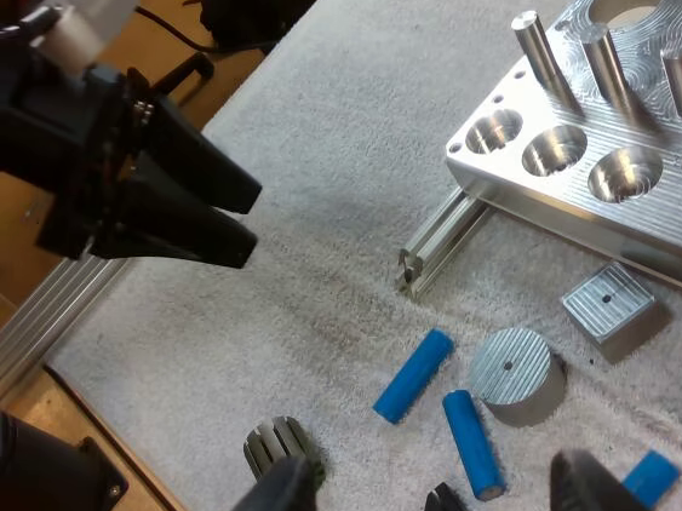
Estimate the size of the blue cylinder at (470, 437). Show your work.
True span ≈ 6.6 cm
Edge pixels: (453, 391), (492, 498)
Apparent span = √((492 - 453)² + (498 - 391)²) = 114 px
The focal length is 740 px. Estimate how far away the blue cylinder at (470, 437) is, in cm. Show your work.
Depth = focal length × true span / apparent span = 740 × 6.6 / 114 = 42.8 cm
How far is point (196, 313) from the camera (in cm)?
62.4
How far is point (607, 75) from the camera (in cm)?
43.8
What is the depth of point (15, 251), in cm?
228.3
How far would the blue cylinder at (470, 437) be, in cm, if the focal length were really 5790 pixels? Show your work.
Depth = focal length × true span / apparent span = 5790 × 6.6 / 114 = 335.2 cm
